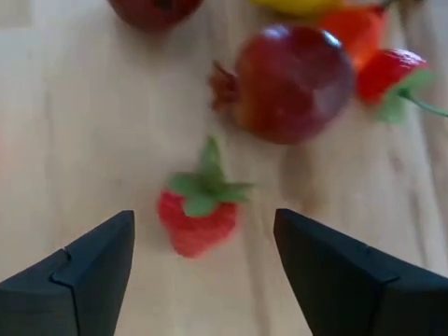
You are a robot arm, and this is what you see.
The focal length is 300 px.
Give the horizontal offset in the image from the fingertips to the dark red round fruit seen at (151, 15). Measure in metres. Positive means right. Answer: -0.023
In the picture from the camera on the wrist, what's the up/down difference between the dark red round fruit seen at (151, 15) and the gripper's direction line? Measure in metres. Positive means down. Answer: -0.070
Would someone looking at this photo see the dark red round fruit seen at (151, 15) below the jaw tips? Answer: no
